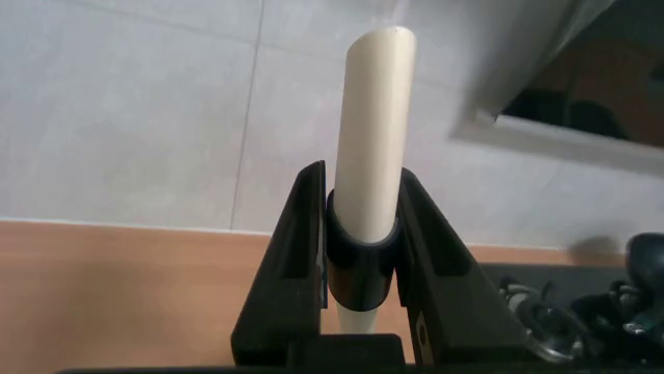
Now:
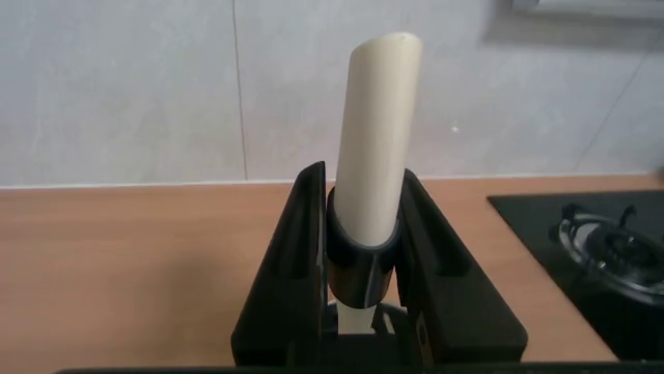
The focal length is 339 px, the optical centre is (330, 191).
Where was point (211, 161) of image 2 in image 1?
[200, 210]
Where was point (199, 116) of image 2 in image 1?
[199, 170]
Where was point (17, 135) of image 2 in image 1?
[10, 169]
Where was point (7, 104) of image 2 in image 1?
[11, 140]
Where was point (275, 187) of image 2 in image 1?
[259, 239]
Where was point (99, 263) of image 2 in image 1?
[93, 309]
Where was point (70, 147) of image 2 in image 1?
[63, 184]
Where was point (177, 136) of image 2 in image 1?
[174, 185]
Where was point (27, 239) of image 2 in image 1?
[15, 279]
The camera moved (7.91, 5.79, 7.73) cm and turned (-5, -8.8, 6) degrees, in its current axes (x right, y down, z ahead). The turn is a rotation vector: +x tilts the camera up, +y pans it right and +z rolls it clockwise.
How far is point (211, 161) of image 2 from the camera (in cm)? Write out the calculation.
In image 1: (200, 210)
Lens distortion: small
With the camera's turn undone = (200, 210) rotated by (5, 8.8, -6) degrees = (258, 190)
Shift in x = 258 - 211 = 47 px
Pixels from centre = 258 - 330 = -72 px
Depth = (focal length · move right - pixels from centre · move ahead) / shift = (339 · 7.91 - (-72) · 7.73) / 47 = (2681.49 - (-556.56)) / 47 = 3238.05 / 47 = 68.9 cm
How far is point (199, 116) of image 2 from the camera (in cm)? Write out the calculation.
In image 1: (199, 170)
Lens distortion: small
With the camera's turn undone = (199, 170) rotated by (5, 8.8, -6) degrees = (252, 152)
Shift in x = 252 - 199 = 53 px
Pixels from centre = 252 - 330 = -78 px
Depth = (focal length · move right - pixels from centre · move ahead) / shift = (339 · 7.91 - (-78) · 7.73) / 53 = (2681.49 - (-602.94)) / 53 = 3284.43 / 53 = 62.0 cm
